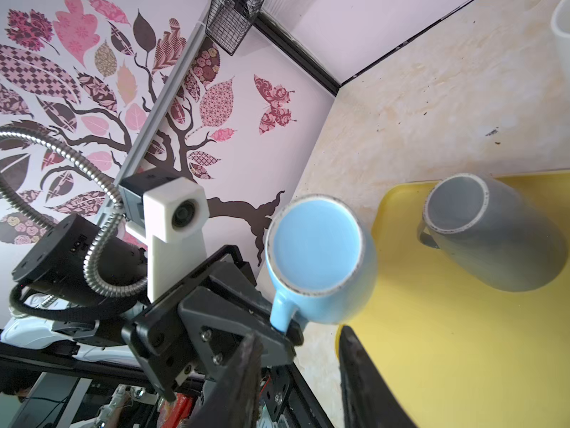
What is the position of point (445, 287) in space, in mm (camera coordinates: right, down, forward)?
(187, 79, 269)

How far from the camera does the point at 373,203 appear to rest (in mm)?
435

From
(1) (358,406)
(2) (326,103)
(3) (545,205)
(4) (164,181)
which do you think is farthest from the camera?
(2) (326,103)

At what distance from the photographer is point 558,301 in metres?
0.187

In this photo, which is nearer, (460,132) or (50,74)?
(460,132)

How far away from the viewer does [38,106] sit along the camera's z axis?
23.36 inches

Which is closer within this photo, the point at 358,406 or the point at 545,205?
the point at 358,406

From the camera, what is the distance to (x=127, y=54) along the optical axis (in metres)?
0.639

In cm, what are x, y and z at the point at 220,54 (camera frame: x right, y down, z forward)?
(-19.2, -45.1, 72.4)

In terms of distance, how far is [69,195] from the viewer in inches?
24.46

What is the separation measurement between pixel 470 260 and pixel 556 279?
0.087 metres

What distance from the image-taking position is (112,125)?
646mm

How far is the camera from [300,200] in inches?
5.88

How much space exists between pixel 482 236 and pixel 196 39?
31.40 inches

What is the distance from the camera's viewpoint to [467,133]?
31.8cm

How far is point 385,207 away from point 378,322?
171 mm

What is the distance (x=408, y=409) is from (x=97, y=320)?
32.1cm
